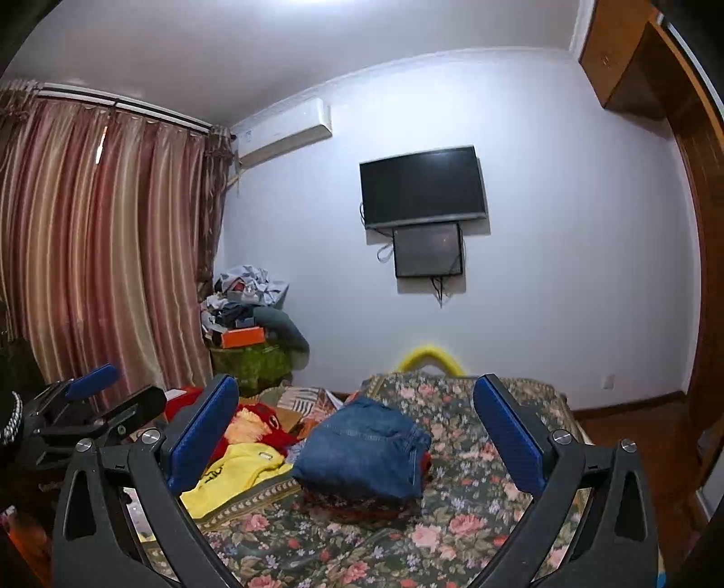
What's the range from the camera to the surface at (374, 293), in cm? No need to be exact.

Around 176 cm

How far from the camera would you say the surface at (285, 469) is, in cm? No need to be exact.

Around 59 cm

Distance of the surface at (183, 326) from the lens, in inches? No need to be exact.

Around 67 in

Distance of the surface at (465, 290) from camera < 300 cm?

Yes

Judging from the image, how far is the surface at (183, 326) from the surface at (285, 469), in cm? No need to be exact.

Around 153 cm

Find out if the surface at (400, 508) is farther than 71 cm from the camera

No

